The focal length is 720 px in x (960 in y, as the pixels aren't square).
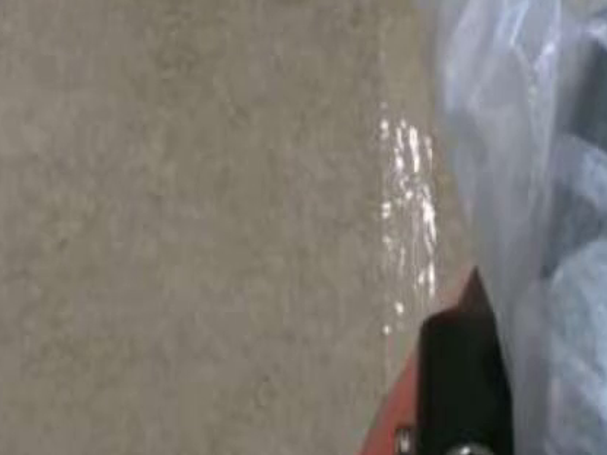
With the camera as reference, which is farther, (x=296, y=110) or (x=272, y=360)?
(x=296, y=110)

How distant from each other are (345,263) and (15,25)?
0.887 feet

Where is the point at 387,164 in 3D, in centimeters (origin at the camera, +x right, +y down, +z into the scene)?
(6.7, -3.7, 57.0)

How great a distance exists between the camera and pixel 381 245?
539 millimetres

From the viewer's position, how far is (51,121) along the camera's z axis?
0.55 meters

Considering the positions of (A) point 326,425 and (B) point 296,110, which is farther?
(B) point 296,110

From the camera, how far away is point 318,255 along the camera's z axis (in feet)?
1.74

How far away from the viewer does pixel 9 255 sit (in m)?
0.50

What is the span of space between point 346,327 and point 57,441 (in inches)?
7.31

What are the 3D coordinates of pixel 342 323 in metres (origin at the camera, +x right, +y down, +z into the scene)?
(0.028, 0.051, 0.510)

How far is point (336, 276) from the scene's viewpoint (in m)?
0.52

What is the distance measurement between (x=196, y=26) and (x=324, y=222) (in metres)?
0.16

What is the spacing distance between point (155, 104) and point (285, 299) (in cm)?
15.1

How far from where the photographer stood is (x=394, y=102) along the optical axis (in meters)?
0.60

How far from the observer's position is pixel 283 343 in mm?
499

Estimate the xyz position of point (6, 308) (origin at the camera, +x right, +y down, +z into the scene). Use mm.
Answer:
(-179, 39, 487)

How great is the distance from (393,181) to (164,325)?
0.19 metres

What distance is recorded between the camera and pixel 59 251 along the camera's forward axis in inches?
19.99

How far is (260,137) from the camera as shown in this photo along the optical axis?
567mm

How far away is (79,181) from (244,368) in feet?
0.49
